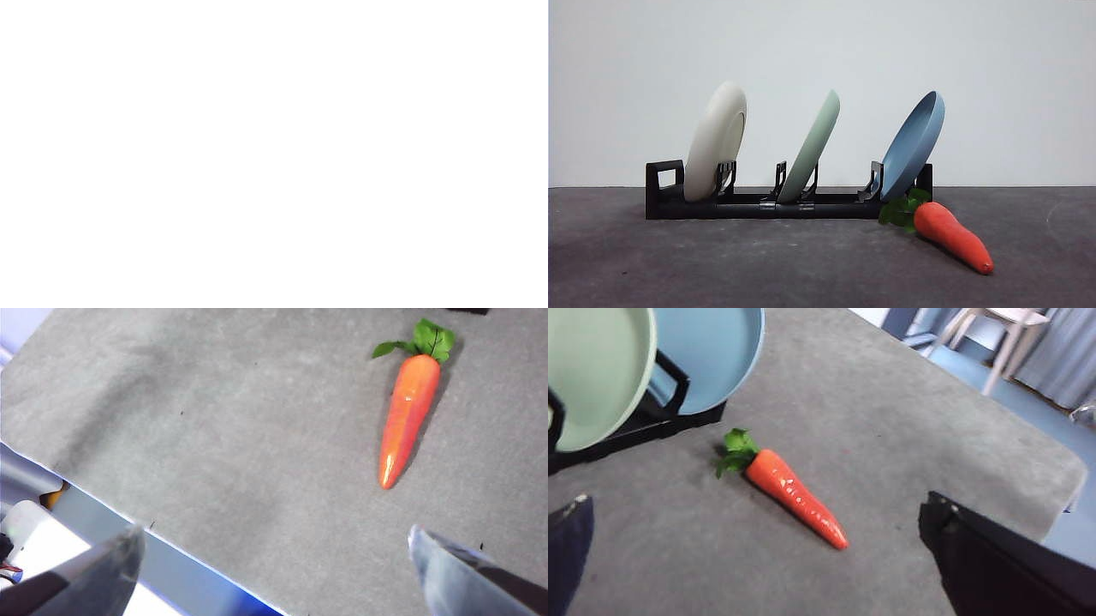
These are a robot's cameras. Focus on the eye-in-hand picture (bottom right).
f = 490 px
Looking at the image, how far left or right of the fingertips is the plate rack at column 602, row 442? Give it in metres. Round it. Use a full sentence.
Measured left/right from the fingertips, the plate rack at column 602, row 442 sits 0.17 metres left.

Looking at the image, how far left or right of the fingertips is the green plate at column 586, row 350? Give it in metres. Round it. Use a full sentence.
Measured left/right from the fingertips, the green plate at column 586, row 350 sits 0.19 metres left.

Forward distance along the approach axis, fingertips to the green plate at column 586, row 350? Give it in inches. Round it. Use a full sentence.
The forward distance from the fingertips along the gripper's axis to the green plate at column 586, row 350 is 16 inches.

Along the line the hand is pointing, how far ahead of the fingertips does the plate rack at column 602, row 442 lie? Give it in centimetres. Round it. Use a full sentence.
For the fingertips to be even with the plate rack at column 602, row 442, the arm must advance 36 centimetres.

